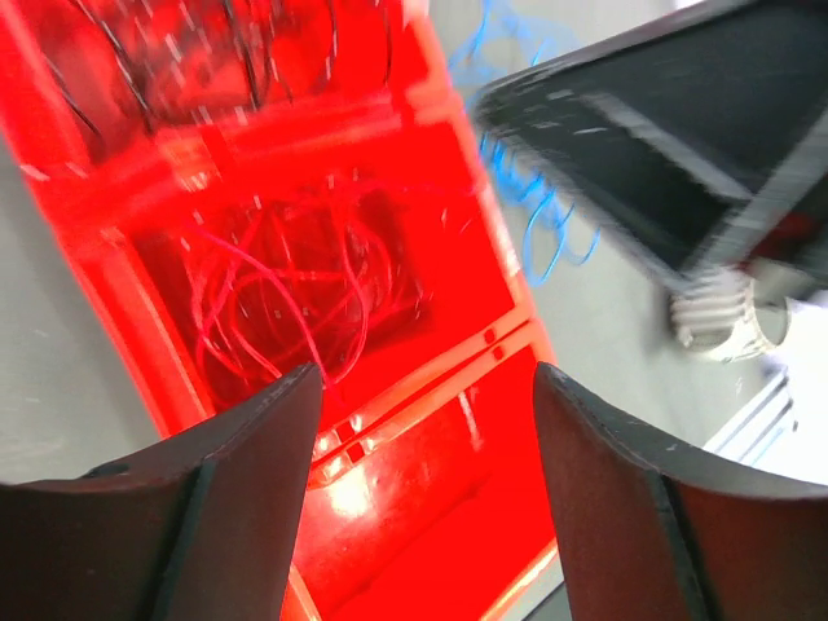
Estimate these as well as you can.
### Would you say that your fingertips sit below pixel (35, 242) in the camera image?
yes

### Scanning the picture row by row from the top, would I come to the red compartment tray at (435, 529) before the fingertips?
no

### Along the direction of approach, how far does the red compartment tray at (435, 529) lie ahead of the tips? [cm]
1.6cm

